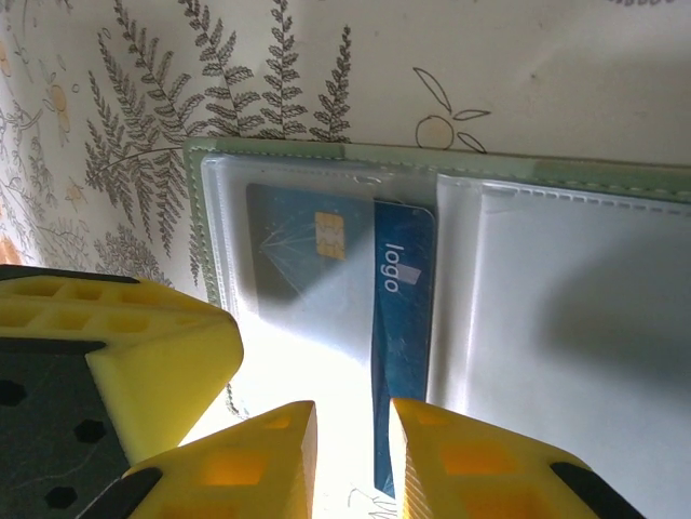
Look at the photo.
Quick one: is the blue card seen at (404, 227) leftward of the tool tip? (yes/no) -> No
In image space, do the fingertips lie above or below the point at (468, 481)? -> Above
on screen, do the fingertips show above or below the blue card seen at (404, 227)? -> Below
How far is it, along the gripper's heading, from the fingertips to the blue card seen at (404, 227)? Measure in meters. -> Approx. 0.02 m
